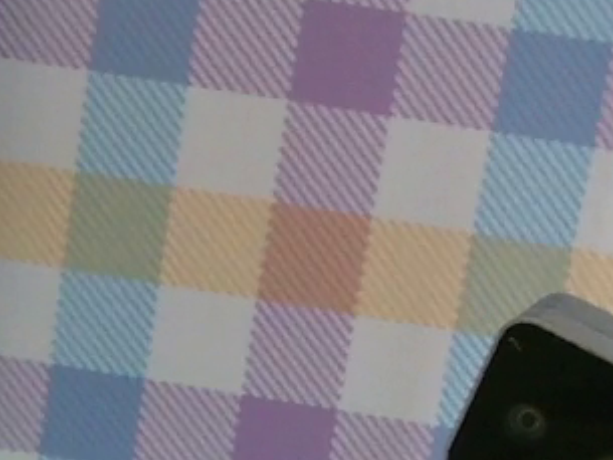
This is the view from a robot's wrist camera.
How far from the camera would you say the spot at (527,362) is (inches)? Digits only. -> 6.1
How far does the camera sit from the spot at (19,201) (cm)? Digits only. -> 68.3
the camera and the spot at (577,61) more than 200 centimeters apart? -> no
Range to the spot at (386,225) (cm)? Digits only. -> 70.2
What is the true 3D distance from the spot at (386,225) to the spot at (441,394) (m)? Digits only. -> 0.160
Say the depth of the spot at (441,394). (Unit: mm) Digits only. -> 716
